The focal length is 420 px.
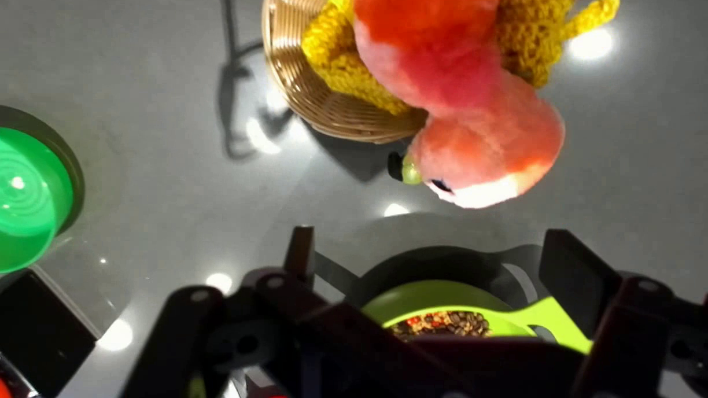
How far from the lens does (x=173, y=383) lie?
3.13 inches

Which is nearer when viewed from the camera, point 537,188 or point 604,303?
point 604,303

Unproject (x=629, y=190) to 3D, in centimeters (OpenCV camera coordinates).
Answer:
(25.0, -0.8, 38.6)

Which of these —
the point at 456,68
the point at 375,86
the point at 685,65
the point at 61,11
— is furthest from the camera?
the point at 685,65

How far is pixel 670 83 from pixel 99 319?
0.560 m

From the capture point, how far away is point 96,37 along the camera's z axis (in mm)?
324

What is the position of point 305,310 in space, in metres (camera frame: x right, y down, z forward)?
(-0.012, 0.027, 0.101)

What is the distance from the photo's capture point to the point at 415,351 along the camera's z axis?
8.3cm

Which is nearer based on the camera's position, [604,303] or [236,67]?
[604,303]

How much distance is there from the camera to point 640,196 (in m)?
0.389

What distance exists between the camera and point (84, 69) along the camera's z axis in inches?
13.07

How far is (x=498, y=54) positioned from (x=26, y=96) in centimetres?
35.6

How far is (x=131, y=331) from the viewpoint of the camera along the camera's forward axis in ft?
1.393

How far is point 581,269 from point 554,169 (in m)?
0.267

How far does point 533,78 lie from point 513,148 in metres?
0.055

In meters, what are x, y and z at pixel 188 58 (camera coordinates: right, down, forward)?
(-0.129, -0.110, 0.332)

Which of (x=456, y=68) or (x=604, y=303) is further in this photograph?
(x=456, y=68)

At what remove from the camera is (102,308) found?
1.357ft

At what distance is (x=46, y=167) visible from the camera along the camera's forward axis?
1.114 feet

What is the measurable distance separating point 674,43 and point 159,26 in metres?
0.404

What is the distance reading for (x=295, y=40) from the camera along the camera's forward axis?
0.972 ft

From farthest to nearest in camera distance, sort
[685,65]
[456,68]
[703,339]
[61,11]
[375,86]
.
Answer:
[685,65] → [61,11] → [375,86] → [456,68] → [703,339]

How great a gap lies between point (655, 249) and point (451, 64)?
32.1cm
